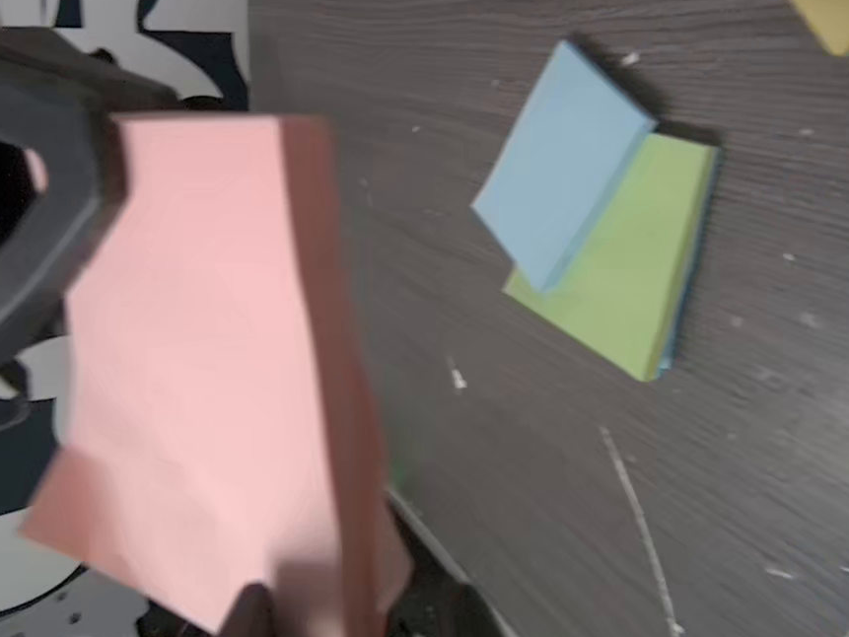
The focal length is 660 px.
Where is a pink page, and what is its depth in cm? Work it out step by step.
Location: (217, 469)
Edges: (201, 626), (299, 117)
Span in the image = sqrt((299 - 201)^2 + (626 - 117)^2) = 518 px
True span: about 7.9 cm
Depth = focal length * true span / span in the image = 660 * 7.9 / 518 = 10.1 cm
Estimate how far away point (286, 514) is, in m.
0.093
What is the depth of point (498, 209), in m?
0.277
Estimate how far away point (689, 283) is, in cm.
22.0
